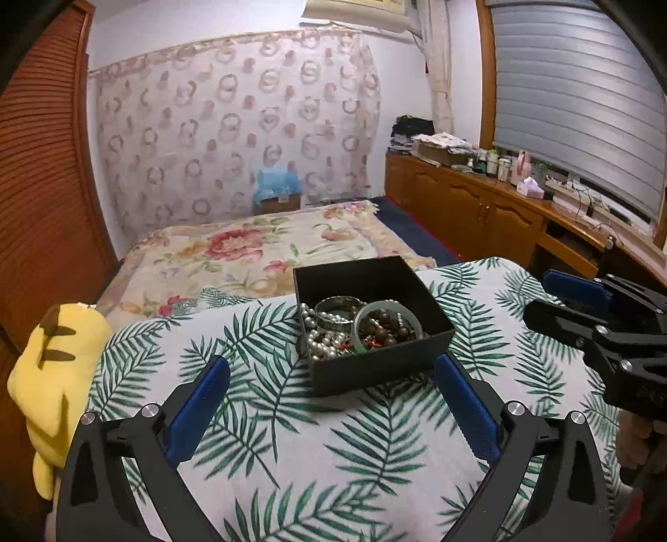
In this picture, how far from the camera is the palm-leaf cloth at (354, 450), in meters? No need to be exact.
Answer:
Around 0.17 meters
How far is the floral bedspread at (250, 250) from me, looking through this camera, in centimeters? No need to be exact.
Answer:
Around 102 centimeters
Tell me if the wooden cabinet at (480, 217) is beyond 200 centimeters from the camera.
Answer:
No
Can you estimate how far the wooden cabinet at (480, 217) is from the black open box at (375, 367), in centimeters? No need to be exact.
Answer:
Around 147 centimeters
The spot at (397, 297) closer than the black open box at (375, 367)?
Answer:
No
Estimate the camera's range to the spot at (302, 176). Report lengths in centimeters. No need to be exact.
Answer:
Around 194 centimeters
